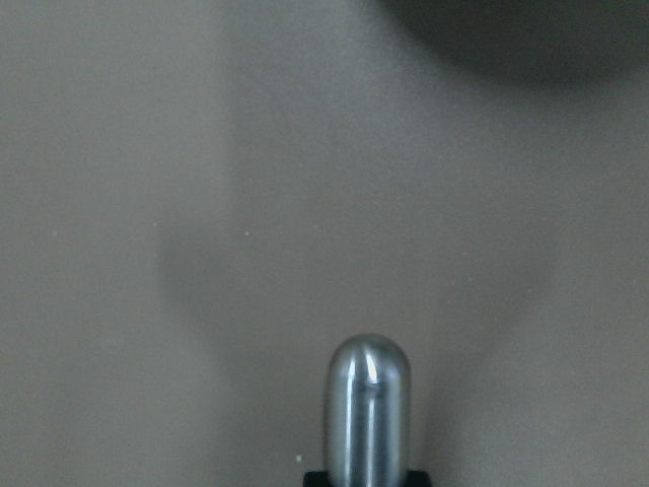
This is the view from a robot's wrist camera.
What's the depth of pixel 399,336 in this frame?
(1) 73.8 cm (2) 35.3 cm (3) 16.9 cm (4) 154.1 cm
3
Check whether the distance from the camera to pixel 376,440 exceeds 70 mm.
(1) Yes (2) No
1
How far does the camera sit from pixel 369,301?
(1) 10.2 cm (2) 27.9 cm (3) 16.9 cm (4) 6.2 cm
3
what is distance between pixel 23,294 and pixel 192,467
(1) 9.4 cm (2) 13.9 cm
1
